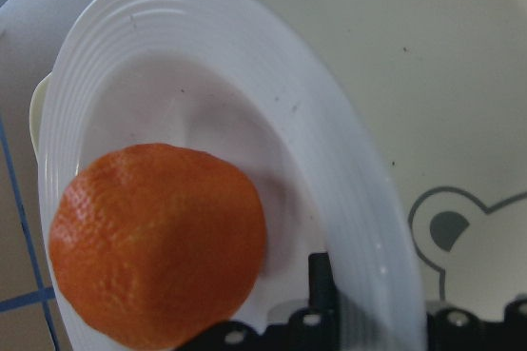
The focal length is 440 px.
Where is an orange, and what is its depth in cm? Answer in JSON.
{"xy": [157, 242], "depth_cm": 13.3}
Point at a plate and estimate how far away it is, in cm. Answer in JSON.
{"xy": [174, 58], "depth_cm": 15.7}
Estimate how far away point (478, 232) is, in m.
0.173
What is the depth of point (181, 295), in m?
0.136
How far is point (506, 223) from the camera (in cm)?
16.7
